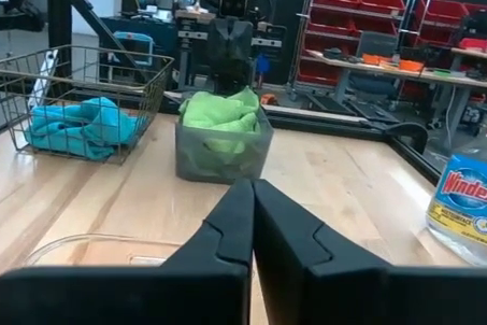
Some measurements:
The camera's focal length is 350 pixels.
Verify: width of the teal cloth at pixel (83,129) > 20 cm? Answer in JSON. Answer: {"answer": false}
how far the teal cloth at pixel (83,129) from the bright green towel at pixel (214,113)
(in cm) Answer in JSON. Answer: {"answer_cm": 19.0}
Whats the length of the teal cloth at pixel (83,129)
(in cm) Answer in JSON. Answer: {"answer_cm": 14.9}
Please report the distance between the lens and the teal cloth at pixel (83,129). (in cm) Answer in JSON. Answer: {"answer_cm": 48.9}
